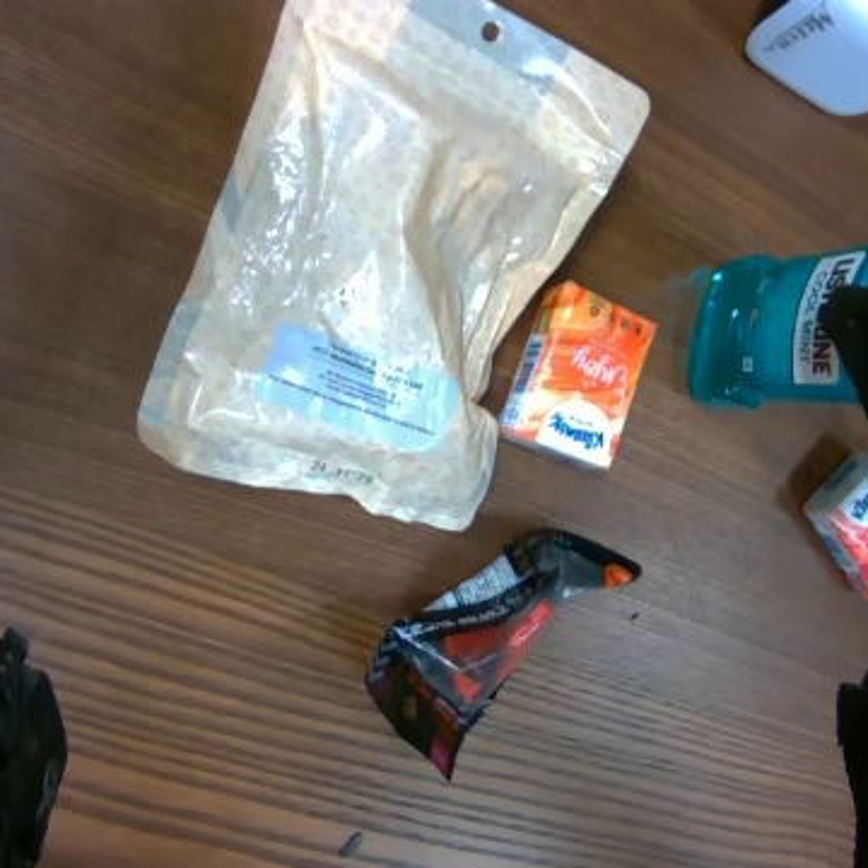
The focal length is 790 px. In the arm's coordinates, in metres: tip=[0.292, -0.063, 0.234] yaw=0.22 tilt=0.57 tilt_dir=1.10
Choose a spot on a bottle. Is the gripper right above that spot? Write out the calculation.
Bottle: pixel (765, 353)
Spot straight below the gripper: (234, 498)
Gap right in the picture ≈ 0.229 m
Gap up in the picture ≈ 0.065 m
Picture right, in the arm's axes = (cos(yaw), sin(yaw)) = (cos(0.22), sin(0.22)) = (0.976, 0.218)
Picture up, in the arm's axes = (-sin(yaw), cos(yaw)) = (-0.218, 0.976)
Move = gap right · picture right + gap up · picture up = 0.229 · (0.976, 0.218) + 0.065 · (-0.218, 0.976) = (0.209, 0.113) m
Goal = tip + move = (0.292, -0.063) + (0.209, 0.113) = (0.501, 0.050) m
Length of the move = √(0.209² + 0.113²) = 0.238 m
Lined up (within 0.02 m)? 0.238 ≥ 0.02, so no
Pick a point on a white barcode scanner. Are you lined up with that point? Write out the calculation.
White barcode scanner: pixel (852, 51)
Spot straight below the gripper: (234, 498)
Gap right in the picture ≈ 0.293 m
Gap up in the picture ≈ 0.218 m
Picture right, in the arm's axes = (cos(yaw), sin(yaw)) = (cos(0.22), sin(0.22)) = (0.976, 0.218)
Picture up, in the arm's axes = (-sin(yaw), cos(yaw)) = (-0.218, 0.976)
Move = gap right · picture right + gap up · picture up = 0.293 · (0.976, 0.218) + 0.218 · (-0.218, 0.976) = (0.238, 0.277) m
Goal = tip + move = (0.292, -0.063) + (0.238, 0.277) = (0.530, 0.214) m
Length of the move = √(0.238² + 0.277²) = 0.365 m
Lined up (within 0.02 m)? 0.365 ≥ 0.02, so no
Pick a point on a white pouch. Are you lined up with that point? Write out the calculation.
White pouch: pixel (440, 133)
Spot straight below the gripper: (234, 498)
Gap right in the picture ≈ 0.078 m
Gap up in the picture ≈ 0.151 m
Picture right, in the arm's axes = (cos(yaw), sin(yaw)) = (cos(0.22), sin(0.22)) = (0.976, 0.218)
Picture up, in the arm's axes = (-sin(yaw), cos(yaw)) = (-0.218, 0.976)
Move = gap right · picture right + gap up · picture up = 0.078 · (0.976, 0.218) + 0.151 · (-0.218, 0.976) = (0.043, 0.164) m
Goal = tip + move = (0.292, -0.063) + (0.043, 0.164) = (0.335, 0.101) m
Length of the move = √(0.043² + 0.164²) = 0.170 m
Lined up (within 0.02 m)? 0.170 ≥ 0.02, so no
